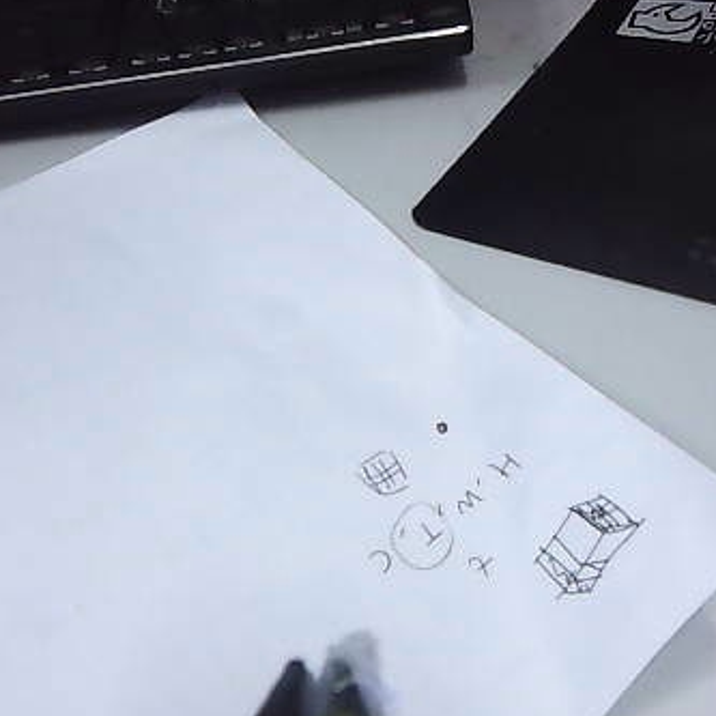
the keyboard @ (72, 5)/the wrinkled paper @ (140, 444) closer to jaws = wrinkled paper
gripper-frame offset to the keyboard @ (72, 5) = left 5.6 inches, then down 1.3 inches, then forward 14.0 inches
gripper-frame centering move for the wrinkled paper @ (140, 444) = left 2.7 inches, then down 3.9 inches
